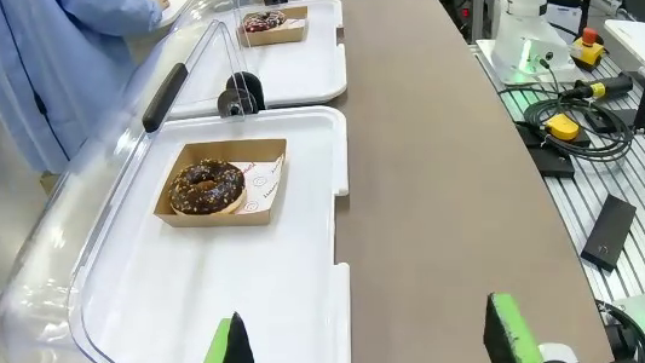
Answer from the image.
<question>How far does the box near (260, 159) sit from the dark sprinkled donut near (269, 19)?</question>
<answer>43.0 cm</answer>
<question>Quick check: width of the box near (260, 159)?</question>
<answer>14.7 cm</answer>
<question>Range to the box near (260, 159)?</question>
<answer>56.9 cm</answer>
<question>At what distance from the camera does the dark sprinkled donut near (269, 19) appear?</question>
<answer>86.3 cm</answer>
